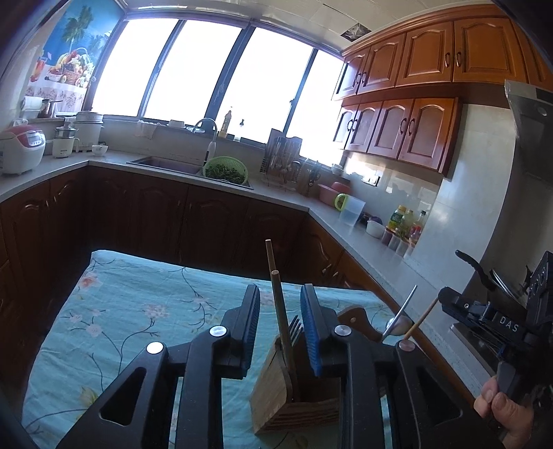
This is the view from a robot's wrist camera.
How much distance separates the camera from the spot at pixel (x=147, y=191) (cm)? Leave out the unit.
102.9
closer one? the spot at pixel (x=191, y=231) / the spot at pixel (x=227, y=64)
spot at pixel (x=191, y=231)
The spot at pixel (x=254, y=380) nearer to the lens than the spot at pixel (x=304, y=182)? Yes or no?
yes
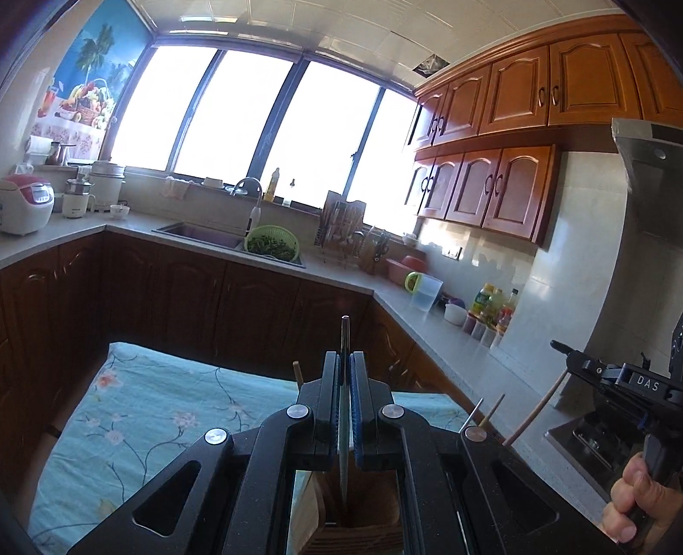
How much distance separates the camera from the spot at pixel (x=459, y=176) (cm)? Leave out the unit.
136.1
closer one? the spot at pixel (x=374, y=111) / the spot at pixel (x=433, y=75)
spot at pixel (x=433, y=75)
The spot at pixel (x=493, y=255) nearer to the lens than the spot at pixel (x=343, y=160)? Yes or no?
yes
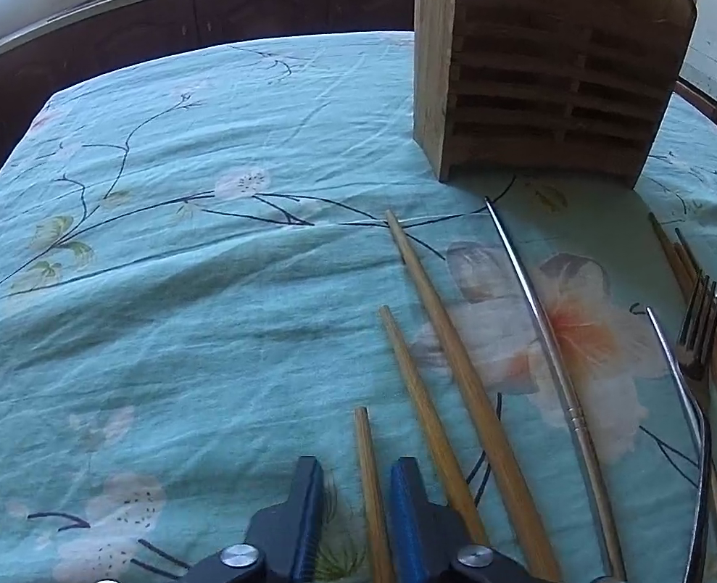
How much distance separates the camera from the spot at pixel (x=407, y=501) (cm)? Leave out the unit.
9.5
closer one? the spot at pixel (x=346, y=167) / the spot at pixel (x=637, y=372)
spot at pixel (x=637, y=372)
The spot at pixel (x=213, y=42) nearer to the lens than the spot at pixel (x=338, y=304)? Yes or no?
no
